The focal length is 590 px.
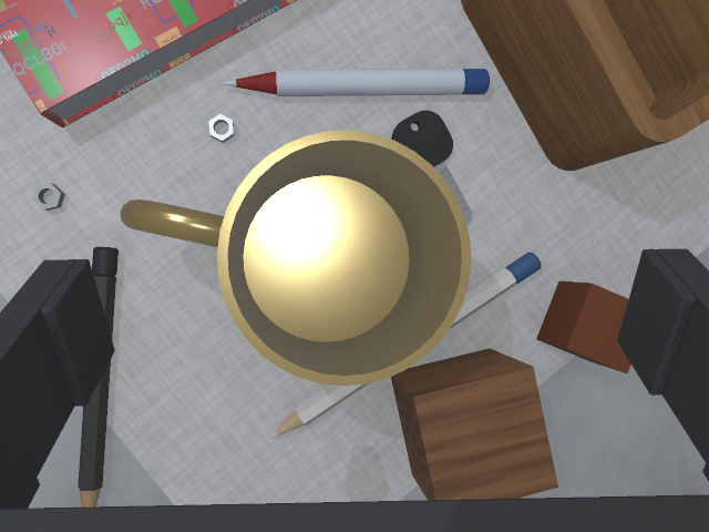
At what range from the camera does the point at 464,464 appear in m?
0.22

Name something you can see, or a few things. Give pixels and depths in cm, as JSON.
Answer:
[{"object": "nut", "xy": [216, 122], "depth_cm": 24.7}, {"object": "cube", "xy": [586, 324], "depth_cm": 24.1}, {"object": "pencil", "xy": [469, 308], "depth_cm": 25.5}, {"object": "block", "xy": [474, 428], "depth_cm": 21.7}, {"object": "pen", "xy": [367, 82], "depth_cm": 24.7}, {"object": "mug", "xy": [334, 255], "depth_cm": 25.2}]

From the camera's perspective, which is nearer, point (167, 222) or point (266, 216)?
point (167, 222)

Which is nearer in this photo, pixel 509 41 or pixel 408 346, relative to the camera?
pixel 408 346

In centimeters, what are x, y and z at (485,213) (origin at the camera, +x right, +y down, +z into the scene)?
(5.8, -2.3, 26.5)

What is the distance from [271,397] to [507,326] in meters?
0.11

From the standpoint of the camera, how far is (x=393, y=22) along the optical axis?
259 mm

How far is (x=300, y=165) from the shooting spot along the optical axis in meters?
0.21

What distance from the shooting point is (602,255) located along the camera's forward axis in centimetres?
27.2

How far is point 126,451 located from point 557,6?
0.24 m

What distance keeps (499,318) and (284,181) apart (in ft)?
0.37

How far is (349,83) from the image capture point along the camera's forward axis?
246 mm

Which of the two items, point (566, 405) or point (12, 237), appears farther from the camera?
point (566, 405)

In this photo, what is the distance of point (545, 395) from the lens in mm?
270

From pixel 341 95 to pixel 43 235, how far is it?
0.14m

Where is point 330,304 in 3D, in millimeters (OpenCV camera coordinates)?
(-10, 16, 252)

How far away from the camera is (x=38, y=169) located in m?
0.24

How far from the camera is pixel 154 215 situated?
181mm
